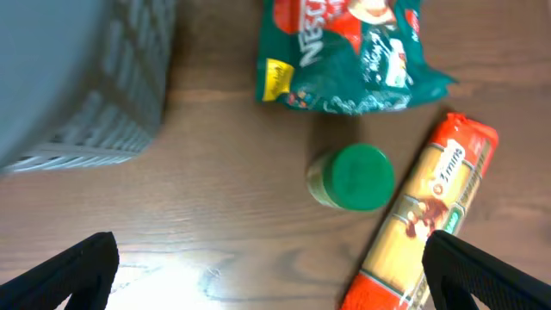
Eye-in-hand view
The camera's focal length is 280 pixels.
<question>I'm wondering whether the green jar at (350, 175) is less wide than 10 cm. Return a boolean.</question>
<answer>true</answer>
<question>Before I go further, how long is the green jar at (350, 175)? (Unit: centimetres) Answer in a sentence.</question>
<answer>The length of the green jar at (350, 175) is about 9.8 cm.</answer>
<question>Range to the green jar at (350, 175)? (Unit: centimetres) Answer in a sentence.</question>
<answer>The green jar at (350, 175) has a depth from the camera of 26.8 cm.</answer>
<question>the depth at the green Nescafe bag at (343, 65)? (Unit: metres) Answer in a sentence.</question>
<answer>The estimated depth of the green Nescafe bag at (343, 65) from the camera is 0.290 m.</answer>
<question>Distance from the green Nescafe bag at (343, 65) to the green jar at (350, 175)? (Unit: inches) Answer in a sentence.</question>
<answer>The straight-line distance between the green jar at (350, 175) and the green Nescafe bag at (343, 65) is 4.5 in.</answer>
